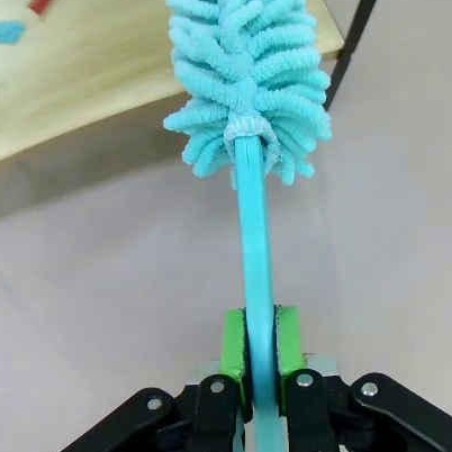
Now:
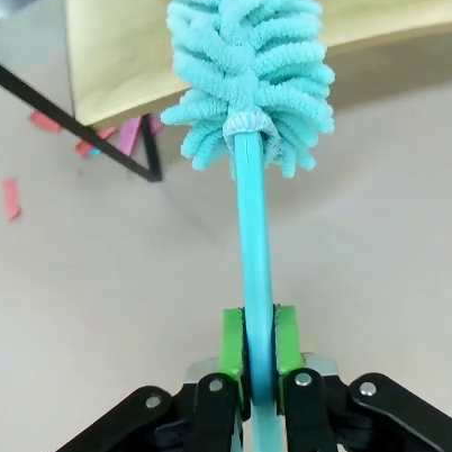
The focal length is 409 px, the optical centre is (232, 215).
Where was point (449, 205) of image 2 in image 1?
[226, 269]
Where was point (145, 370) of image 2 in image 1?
out of view
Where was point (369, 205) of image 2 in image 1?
[143, 269]
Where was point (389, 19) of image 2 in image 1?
[79, 115]
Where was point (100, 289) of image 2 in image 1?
out of view
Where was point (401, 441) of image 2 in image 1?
on the gripper
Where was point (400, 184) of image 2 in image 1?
[175, 249]
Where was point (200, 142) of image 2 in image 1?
moved
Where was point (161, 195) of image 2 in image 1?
out of view
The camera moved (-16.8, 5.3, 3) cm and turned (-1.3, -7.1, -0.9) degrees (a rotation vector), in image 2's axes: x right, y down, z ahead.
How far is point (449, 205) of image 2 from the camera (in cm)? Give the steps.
In image 1: (226, 269)
Lens distortion: too large to triangulate
Depth ≈ 35.9 cm
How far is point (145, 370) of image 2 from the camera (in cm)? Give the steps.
In image 1: out of view, so can't triangulate
Depth ≈ 38.3 cm
